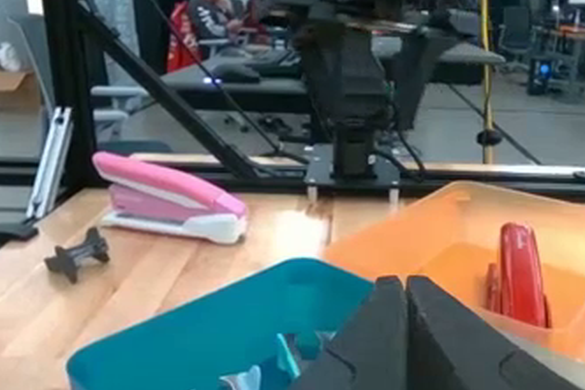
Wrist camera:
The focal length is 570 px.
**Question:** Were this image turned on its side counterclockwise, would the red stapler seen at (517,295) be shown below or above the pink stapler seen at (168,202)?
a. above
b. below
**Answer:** a

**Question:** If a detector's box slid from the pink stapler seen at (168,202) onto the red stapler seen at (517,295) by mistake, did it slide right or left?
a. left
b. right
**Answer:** b

